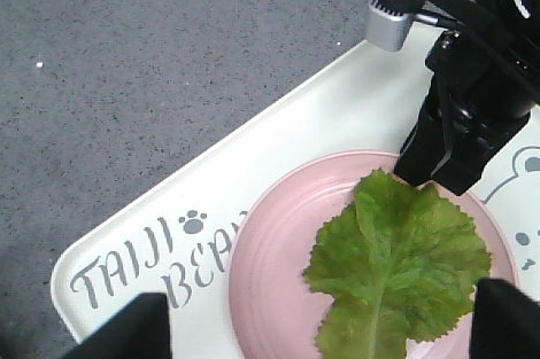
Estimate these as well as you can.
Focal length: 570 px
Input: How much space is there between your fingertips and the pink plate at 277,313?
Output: 29.7 centimetres
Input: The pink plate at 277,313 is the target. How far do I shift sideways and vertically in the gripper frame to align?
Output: left: 2.5 centimetres; down: 16.7 centimetres
